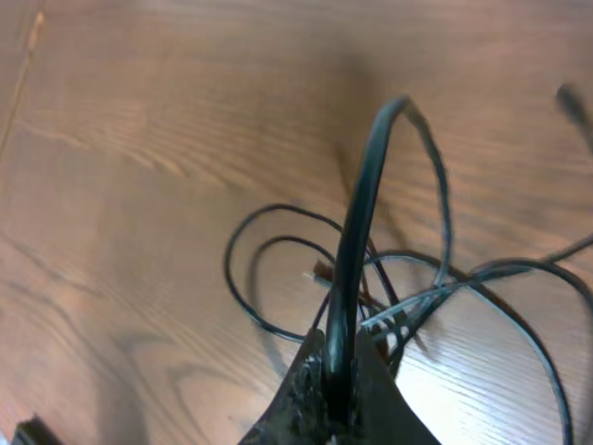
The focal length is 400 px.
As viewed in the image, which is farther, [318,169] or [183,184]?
[183,184]

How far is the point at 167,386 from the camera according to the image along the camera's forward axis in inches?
17.86

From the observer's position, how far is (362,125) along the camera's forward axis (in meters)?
0.37

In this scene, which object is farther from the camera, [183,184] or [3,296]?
[3,296]

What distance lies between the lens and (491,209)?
11.53 inches

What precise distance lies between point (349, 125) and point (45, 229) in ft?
1.74

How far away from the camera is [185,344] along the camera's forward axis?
17.63 inches

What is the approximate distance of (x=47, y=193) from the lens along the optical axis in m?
0.67

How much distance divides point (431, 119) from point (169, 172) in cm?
32.3

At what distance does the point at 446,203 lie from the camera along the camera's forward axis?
312 millimetres

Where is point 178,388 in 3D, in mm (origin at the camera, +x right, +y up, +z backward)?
(-127, -180, -444)

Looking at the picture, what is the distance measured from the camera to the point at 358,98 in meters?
0.37

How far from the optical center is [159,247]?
495mm

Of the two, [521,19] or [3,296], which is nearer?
[521,19]

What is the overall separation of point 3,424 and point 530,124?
2.619 feet

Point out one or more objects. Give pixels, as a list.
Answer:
- black cable [361, 210]

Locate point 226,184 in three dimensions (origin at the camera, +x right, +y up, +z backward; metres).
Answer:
(-0.076, 0.042, -0.449)

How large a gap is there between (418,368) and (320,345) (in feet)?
0.85
